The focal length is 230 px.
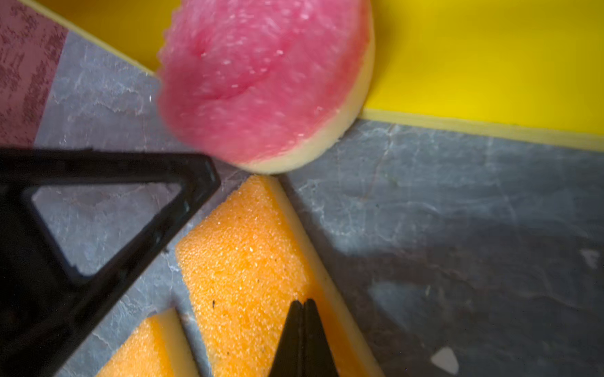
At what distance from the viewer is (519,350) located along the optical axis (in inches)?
3.31

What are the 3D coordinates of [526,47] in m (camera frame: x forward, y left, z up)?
(0.084, -0.082, 0.048)

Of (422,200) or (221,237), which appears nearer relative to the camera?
(422,200)

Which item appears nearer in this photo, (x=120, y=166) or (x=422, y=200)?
(x=120, y=166)

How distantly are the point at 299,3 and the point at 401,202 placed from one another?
0.09 metres

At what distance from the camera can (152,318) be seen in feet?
0.47

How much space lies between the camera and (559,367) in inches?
3.14

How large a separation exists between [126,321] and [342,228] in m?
0.19

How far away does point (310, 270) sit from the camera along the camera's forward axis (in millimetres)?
103

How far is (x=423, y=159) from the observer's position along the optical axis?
0.343 ft

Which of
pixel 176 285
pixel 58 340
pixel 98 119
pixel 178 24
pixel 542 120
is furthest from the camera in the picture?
pixel 98 119

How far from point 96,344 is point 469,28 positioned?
12.50 inches

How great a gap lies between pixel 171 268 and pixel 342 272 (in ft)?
0.42

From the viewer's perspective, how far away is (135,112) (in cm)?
21.3

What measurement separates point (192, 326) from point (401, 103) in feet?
0.57

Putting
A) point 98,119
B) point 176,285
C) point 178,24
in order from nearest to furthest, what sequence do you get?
point 178,24 < point 176,285 < point 98,119

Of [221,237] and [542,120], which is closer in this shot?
[542,120]

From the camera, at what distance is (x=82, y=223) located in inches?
8.98

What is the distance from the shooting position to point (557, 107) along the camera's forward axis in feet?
0.26

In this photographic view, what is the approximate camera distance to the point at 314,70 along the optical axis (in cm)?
8.1

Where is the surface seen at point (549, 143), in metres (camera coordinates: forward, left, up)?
(0.087, -0.092, 0.016)

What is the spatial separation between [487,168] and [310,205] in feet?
0.26

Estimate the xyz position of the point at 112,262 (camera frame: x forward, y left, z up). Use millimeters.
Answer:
(74, 62, -22)
